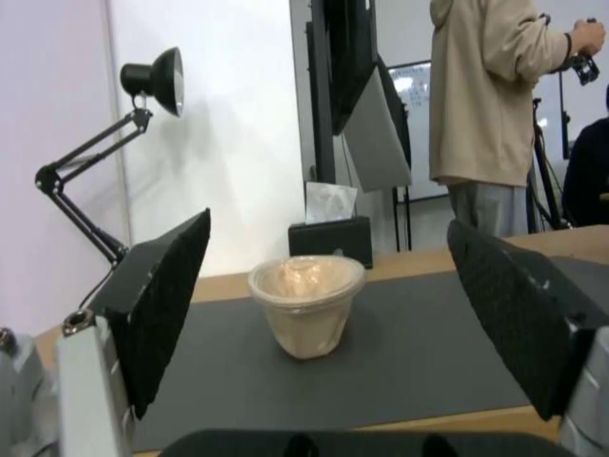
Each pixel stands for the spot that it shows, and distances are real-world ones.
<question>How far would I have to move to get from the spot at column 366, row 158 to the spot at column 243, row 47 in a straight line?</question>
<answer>139.0 centimeters</answer>
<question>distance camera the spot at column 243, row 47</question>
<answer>90.9 centimeters</answer>
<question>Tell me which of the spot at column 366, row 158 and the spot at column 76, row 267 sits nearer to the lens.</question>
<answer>the spot at column 76, row 267</answer>
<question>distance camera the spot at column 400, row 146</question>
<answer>188.3 centimeters</answer>
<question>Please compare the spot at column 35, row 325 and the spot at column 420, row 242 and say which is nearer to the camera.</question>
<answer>the spot at column 35, row 325</answer>
